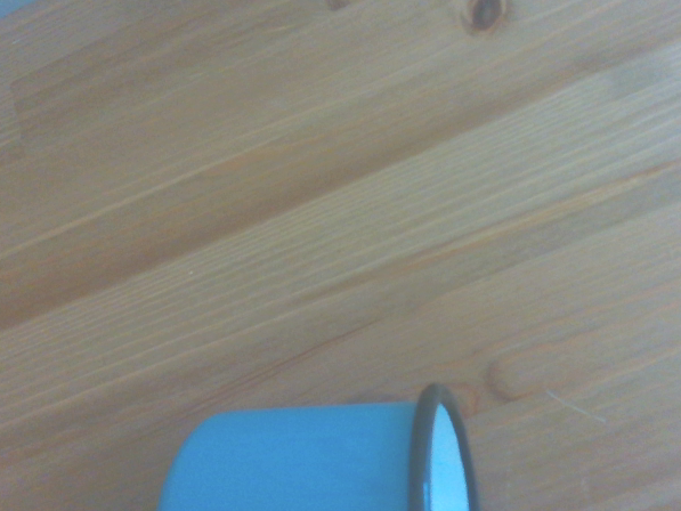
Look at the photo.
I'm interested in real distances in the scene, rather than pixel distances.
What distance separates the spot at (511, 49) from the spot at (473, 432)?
152 mm

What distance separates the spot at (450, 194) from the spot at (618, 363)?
86 mm

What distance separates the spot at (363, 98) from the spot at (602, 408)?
153 mm

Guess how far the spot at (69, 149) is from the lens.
322 mm

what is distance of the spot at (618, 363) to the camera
236 mm

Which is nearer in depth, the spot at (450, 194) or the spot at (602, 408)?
the spot at (602, 408)

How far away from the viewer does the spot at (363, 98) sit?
292 mm

